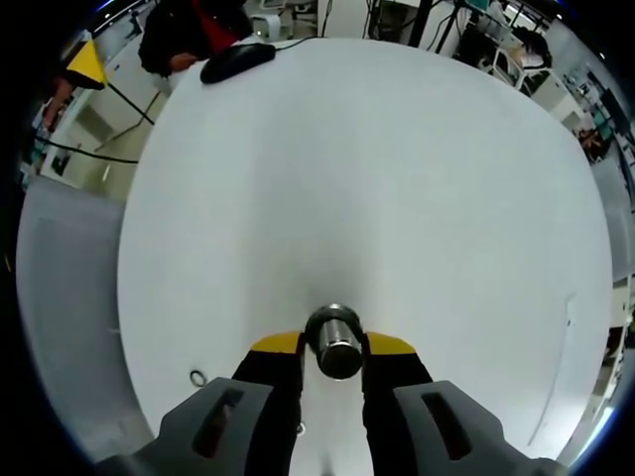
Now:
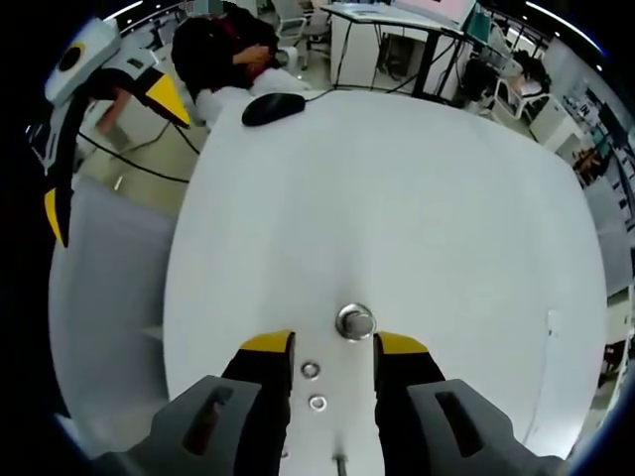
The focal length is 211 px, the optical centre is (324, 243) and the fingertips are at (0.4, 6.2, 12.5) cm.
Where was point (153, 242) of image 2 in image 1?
[106, 232]
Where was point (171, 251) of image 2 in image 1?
[120, 240]
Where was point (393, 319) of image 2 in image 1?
[393, 313]
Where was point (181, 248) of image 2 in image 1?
[131, 233]
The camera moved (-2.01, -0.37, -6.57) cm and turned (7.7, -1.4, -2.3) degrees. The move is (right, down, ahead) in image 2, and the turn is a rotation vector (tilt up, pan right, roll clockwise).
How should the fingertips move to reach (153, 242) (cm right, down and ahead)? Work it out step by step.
Match in image 1: (106, 232)
Lens distortion: too large to triangulate
Depth ≈ 21.5 cm
Right of the camera ≈ -23.0 cm
Down from the camera ≈ -0.1 cm
Offset = (right, down, depth) - fingertips = (-23.0, -0.1, 21.5) - (0.4, 6.2, 12.5) = (-23.4, -6.3, 9.0) cm
If I closed now, would that point be between the fingertips? no
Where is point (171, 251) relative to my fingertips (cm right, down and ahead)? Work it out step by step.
Match in image 1: (120, 240)
Lens distortion: too large to triangulate
Depth ≈ 22.3 cm
Right of the camera ≈ -20.1 cm
Down from the camera ≈ 1.1 cm
Offset = (right, down, depth) - fingertips = (-20.1, 1.1, 22.3) - (0.4, 6.2, 12.5) = (-20.5, -5.1, 9.8) cm
If I closed now, would that point be between the fingertips? no
